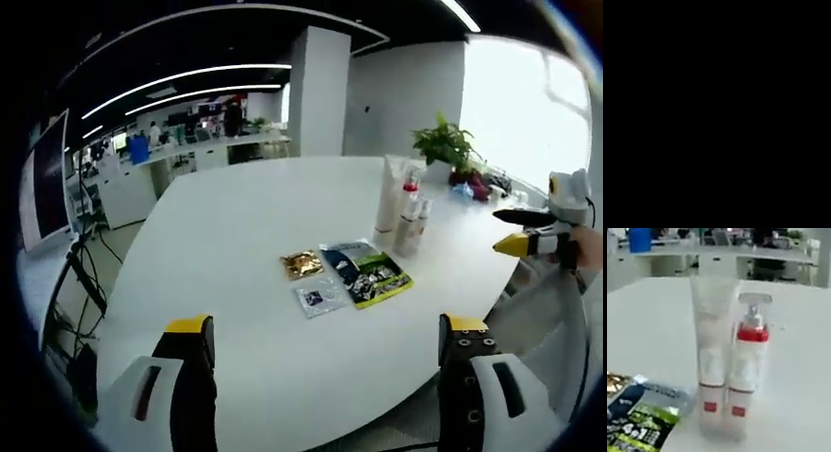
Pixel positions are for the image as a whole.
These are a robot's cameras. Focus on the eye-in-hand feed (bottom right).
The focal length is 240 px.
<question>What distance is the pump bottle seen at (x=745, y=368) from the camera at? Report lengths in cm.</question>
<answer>24.6</answer>
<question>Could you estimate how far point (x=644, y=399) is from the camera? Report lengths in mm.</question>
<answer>347</answer>
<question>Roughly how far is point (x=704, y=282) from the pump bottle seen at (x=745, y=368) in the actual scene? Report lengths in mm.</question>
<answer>107</answer>
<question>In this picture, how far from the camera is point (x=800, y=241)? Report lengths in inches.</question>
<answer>171.7</answer>
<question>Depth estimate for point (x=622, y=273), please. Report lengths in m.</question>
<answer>2.690</answer>
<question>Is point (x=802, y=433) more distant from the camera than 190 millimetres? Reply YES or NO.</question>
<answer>YES</answer>
